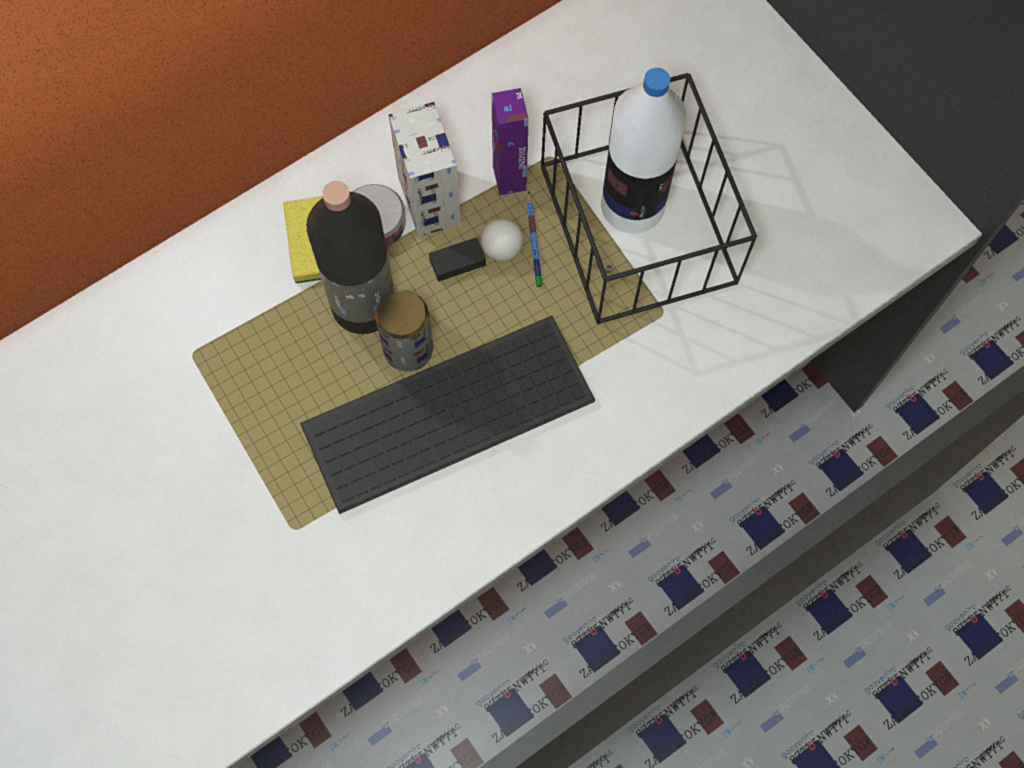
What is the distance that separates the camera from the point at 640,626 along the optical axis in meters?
2.355

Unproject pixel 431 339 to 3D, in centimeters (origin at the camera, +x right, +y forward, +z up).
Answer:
(-10.3, 170.1, 5.7)

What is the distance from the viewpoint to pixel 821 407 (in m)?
2.497

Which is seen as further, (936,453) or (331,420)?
(331,420)

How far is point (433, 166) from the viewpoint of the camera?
1.650 meters

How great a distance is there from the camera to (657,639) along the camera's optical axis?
1295 mm

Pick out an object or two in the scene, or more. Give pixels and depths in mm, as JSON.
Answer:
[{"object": "bottle", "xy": [350, 256], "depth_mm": 1532}]

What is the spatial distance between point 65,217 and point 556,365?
2.563 ft

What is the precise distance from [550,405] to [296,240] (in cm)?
40.8

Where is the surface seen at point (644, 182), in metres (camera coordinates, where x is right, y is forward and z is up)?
(0.167, 1.668, 0.254)

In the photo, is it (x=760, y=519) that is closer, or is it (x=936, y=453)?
(x=936, y=453)

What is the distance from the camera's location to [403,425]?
1690 millimetres

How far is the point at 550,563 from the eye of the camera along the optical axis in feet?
7.851

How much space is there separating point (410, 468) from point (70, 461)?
43.6 centimetres

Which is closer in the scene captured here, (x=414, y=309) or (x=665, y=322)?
(x=414, y=309)

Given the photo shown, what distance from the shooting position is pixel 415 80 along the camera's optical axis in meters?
2.244

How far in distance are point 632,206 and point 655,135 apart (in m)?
0.169

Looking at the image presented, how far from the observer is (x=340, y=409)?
170.1cm
